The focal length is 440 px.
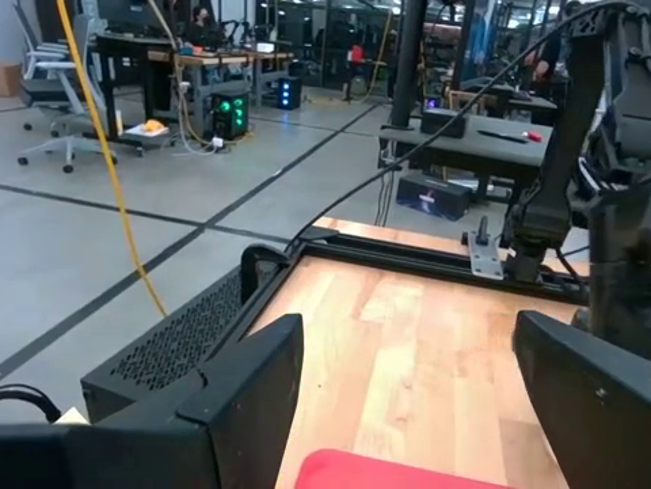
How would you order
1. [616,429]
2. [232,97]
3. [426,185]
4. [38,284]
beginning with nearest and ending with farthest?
[616,429], [38,284], [426,185], [232,97]

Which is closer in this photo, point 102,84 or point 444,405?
point 444,405

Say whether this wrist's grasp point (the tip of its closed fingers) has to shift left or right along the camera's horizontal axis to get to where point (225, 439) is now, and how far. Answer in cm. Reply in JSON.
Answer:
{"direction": "left", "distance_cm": 3.5}

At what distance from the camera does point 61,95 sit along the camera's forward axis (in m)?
3.517

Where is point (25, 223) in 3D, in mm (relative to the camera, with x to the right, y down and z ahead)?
(-1762, -123, 2743)

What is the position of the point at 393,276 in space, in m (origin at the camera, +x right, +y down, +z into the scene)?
(0.112, 0.052, 0.707)

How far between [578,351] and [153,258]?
8.486ft

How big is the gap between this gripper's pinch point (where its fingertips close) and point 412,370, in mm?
428

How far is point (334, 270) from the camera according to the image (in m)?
0.713

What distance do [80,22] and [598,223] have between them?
13.588 feet

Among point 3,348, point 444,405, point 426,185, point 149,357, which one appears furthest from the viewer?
point 426,185

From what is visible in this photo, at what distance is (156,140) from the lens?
14.213ft

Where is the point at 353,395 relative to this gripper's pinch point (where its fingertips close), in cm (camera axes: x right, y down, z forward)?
(1.0, 14.1, 35.7)

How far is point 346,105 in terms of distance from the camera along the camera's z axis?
6829mm

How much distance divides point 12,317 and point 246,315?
184.5cm

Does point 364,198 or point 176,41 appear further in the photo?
point 176,41

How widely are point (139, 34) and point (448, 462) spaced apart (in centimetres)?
455.4

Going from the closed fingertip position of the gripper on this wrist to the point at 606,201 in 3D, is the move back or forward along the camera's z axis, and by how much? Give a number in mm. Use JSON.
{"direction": "forward", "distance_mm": 225}

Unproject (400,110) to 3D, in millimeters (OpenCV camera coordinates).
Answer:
(195, -343, 1120)

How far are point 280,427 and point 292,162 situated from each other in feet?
14.251

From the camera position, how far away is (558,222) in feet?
2.057

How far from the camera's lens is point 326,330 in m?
0.567

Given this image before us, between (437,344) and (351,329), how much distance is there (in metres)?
0.112

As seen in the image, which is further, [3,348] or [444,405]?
[3,348]

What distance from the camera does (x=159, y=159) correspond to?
4063mm

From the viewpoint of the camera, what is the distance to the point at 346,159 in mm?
4574

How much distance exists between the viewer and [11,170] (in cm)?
349.5
